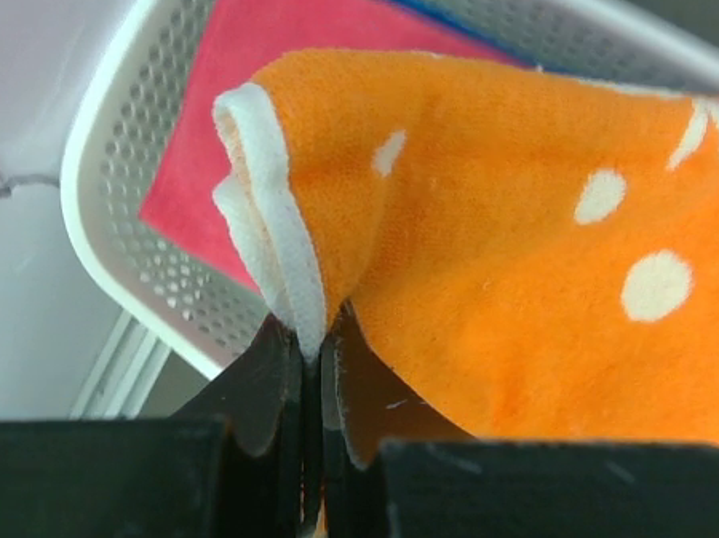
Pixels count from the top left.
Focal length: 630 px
The camera sees the spot at pixel 384,433 at a depth of 75 millimeters.
Comparing the pink-red towel seen at 226,53 and the spot at pixel 489,288, the more distant object is the pink-red towel seen at 226,53.
The range from the camera to the spot at pixel 424,168 is 151 millimeters.
